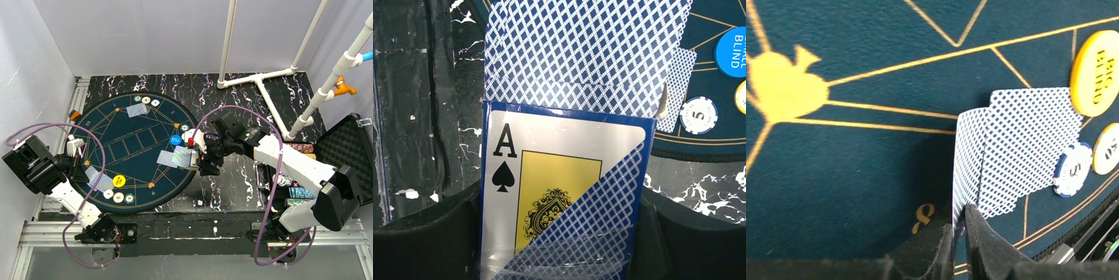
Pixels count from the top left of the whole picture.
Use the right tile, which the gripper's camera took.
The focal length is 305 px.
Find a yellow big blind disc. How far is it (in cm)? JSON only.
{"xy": [1098, 73], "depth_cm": 17.9}
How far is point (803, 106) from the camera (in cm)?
9.9
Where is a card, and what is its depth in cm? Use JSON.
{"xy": [967, 165], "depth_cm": 14.4}
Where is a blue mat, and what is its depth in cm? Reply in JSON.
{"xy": [848, 154], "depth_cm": 11.4}
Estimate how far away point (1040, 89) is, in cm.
16.0
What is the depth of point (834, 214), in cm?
11.9
